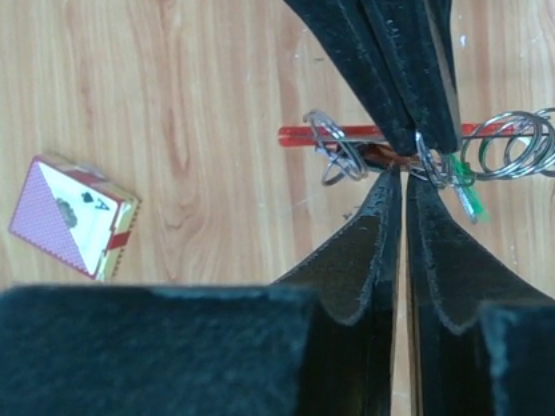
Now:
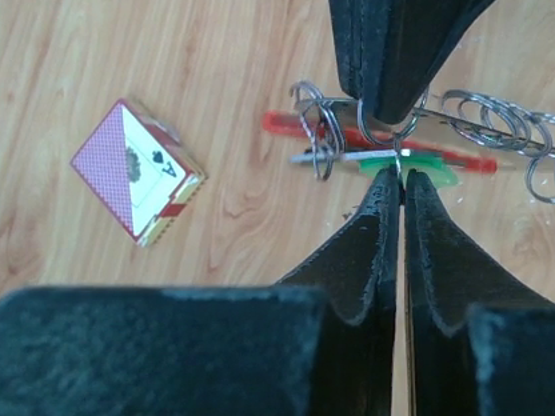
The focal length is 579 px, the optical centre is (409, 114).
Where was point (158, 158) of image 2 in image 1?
[87, 198]
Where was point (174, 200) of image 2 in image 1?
[115, 231]
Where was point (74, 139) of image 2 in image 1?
[7, 208]
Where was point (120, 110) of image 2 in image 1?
[38, 166]
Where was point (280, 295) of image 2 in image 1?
on the gripper
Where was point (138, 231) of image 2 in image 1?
[92, 270]
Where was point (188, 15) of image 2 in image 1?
[72, 58]
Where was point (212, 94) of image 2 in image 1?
[119, 123]
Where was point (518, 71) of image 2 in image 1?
hidden
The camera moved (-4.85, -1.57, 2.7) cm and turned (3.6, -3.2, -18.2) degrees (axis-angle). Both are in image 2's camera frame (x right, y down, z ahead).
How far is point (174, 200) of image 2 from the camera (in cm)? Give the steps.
Same point in image 1: (115, 231)
Lens distortion: small
With the camera's turn undone = (115, 231) rotated by (-3.6, 3.2, 18.2) degrees = (125, 173)
Parallax in x = 125 - 174 = -49 px
Pixels from centre = 125 - 409 = -284 px
Depth = (focal length × move right - pixels from centre × move ahead) / parallax = (579 × (-4.85) - (-284) × 2.7) / (-49) = (-2808.15 - (-766.8)) / (-49) = -2041.35 / (-49) = 41.7 cm
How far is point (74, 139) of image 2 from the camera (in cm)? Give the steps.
Same point in image 1: (7, 208)
Lens distortion: too large to triangulate
Depth by eye ≈ 46.3 cm
